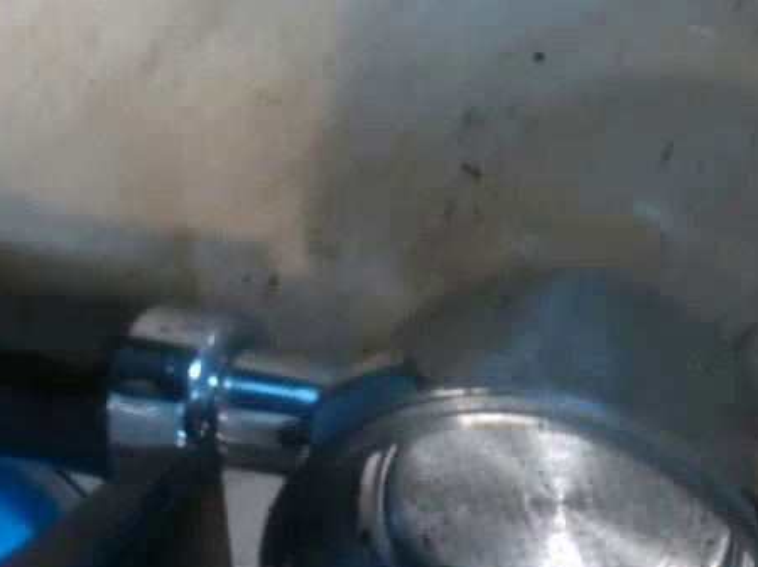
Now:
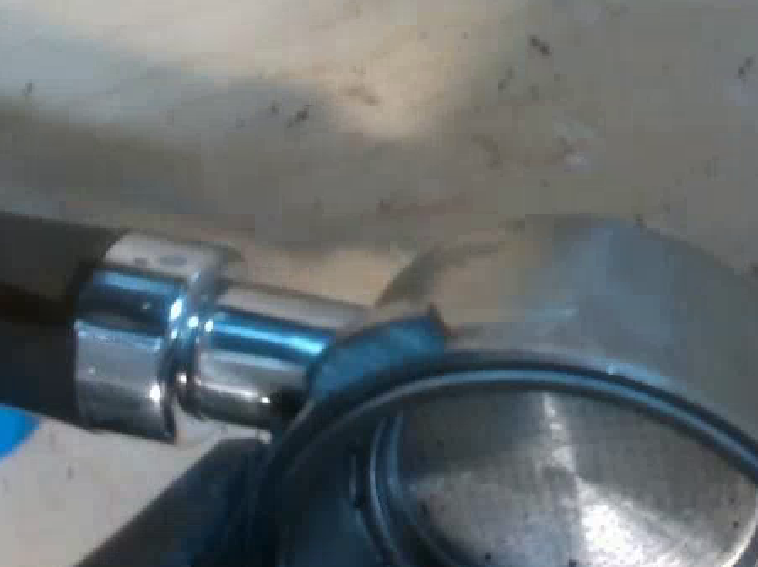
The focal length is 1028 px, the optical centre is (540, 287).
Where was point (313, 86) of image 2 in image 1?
[275, 250]
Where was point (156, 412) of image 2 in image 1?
moved
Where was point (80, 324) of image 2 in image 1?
moved
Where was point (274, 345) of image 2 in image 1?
moved
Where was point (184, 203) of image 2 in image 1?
hidden
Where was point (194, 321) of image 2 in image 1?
moved
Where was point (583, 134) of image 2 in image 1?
[534, 243]
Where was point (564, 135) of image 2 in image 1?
[517, 248]
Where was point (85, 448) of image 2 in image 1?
out of view
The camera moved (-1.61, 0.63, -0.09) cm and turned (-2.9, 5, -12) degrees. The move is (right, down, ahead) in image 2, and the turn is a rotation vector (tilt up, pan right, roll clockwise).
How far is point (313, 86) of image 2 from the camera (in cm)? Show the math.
Same point in image 1: (275, 250)
Lens distortion: small
Without the rotation = (275, 250) rotated by (2.9, -5, 12) degrees = (196, 131)
Disparity in x = 196 - 313 = -117 px
Pixels from centre = 196 - 540 = -344 px
Depth = (focal length * move right - pixels from centre * move ahead) / disparity = (1028 * (-1.61) - (-344) * (-0.09)) / (-117) = (-1655.08 - 30.96) / (-117) = -1686.04 / (-117) = 14.4 cm
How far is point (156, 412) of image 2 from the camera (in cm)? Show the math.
Same point in image 1: it moved, so can't triangulate
Estimated depth: about 12.4 cm
